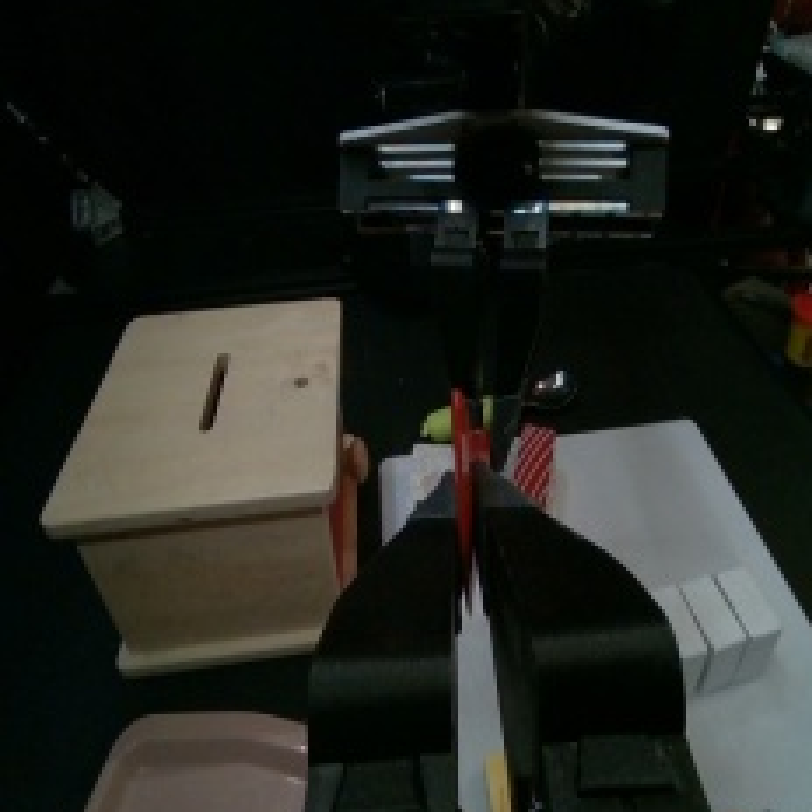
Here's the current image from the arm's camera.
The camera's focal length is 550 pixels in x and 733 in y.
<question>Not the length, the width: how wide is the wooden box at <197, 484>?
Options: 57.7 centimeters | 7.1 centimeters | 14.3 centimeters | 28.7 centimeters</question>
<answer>14.3 centimeters</answer>
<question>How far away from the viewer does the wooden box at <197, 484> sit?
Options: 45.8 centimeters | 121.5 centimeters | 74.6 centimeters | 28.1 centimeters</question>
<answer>28.1 centimeters</answer>
